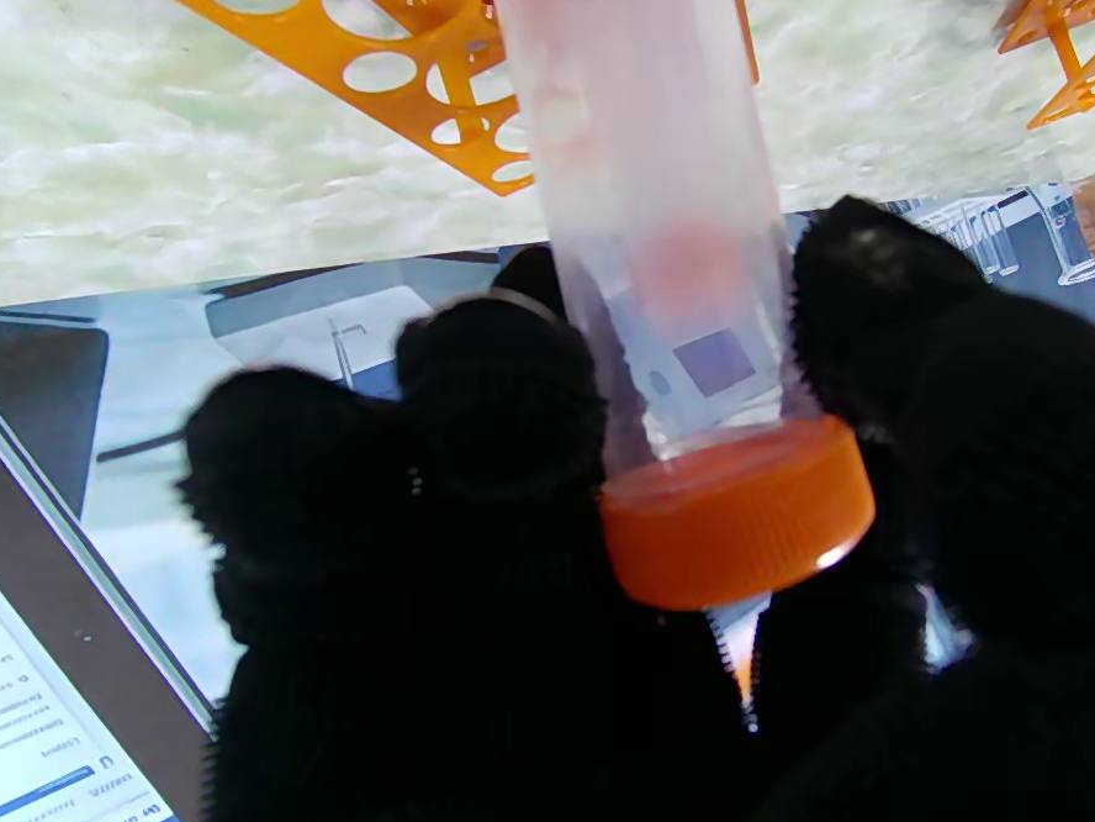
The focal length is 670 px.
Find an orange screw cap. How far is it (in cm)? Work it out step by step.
Pixel: (736, 528)
Edges: (609, 552), (867, 474)
Apparent size = sqrt((867 - 609)**2 + (552 - 474)**2) = 270 px
Real size ~ 3.6 cm
Distance from the camera = focal length * real size / apparent size = 670 * 3.6 / 270 = 8.9 cm
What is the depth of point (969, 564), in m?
0.061
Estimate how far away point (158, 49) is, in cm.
19.8
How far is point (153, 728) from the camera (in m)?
0.410
